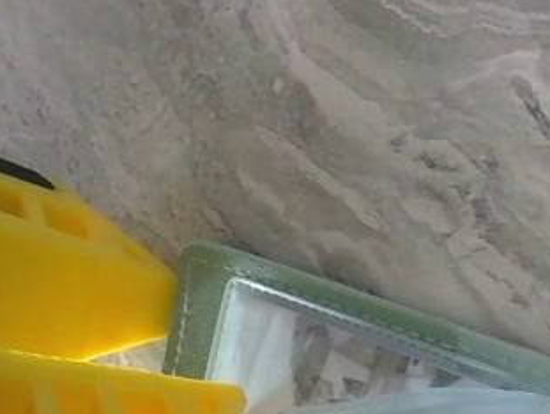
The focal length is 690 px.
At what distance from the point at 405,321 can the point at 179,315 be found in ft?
0.170

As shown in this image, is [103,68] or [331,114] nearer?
[331,114]

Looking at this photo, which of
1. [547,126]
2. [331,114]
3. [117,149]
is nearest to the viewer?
[547,126]

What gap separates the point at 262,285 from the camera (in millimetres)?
139

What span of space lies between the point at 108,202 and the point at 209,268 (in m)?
0.033

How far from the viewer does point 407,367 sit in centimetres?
12.2

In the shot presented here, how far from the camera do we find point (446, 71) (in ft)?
0.392

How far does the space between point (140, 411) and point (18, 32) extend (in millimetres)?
113

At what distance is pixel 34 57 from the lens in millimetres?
175

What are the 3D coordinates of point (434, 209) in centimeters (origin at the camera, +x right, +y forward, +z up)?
(2.8, 12.1, -0.1)

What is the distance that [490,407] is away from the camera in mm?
105

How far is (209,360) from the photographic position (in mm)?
146

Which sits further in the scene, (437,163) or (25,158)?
(25,158)

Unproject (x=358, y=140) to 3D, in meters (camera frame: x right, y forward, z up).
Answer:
(0.015, 0.128, 0.012)

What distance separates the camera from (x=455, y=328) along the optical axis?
118 millimetres

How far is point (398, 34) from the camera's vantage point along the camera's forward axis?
0.406ft

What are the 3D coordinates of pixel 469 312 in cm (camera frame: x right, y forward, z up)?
(3.4, 11.7, -1.8)

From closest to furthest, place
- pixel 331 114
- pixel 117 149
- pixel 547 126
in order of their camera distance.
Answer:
pixel 547 126, pixel 331 114, pixel 117 149

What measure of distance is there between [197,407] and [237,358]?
30 mm

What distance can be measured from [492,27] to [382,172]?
30 millimetres

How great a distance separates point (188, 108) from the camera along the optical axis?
14.9 centimetres

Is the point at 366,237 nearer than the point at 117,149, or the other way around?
the point at 366,237

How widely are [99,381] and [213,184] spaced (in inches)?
2.18
